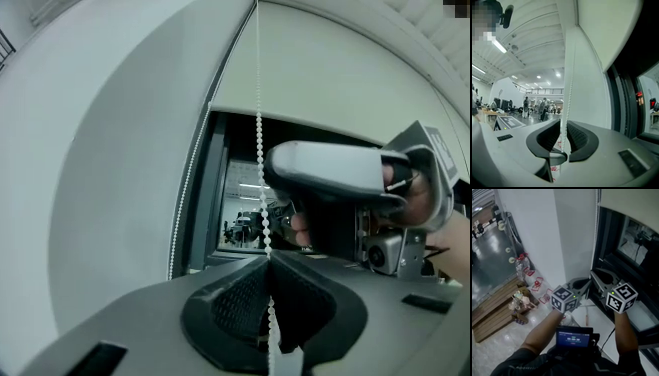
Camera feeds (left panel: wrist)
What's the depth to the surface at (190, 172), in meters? 0.332 m.
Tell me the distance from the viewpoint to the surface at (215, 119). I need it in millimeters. 395 mm.
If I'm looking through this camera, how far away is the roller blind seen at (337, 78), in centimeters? 35.5 cm.
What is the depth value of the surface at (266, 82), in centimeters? 35.0 cm.
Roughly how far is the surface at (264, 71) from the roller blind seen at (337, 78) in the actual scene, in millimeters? 254 mm.
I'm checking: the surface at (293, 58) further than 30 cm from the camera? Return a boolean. True
